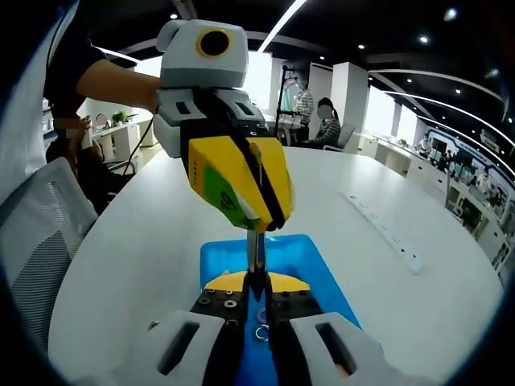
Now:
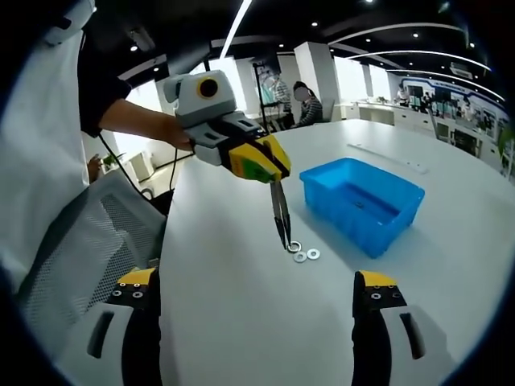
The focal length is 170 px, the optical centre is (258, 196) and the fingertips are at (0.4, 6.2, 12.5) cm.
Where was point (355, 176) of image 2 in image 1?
[305, 264]
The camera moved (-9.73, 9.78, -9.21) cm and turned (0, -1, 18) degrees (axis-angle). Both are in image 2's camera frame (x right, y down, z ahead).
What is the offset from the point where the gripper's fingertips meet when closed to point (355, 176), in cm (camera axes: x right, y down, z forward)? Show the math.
Same point in image 1: (305, 264)
Lens distortion: too large to triangulate
Estimated depth: about 27.8 cm
Right of the camera: about 17.9 cm
Down from the camera: about -3.7 cm
From the fingertips = (right, down, depth) - fingertips = (17.9, -3.7, 27.8) - (0.4, 6.2, 12.5) = (17.5, -9.9, 15.3) cm
Would the fingertips close on that exact spot? no
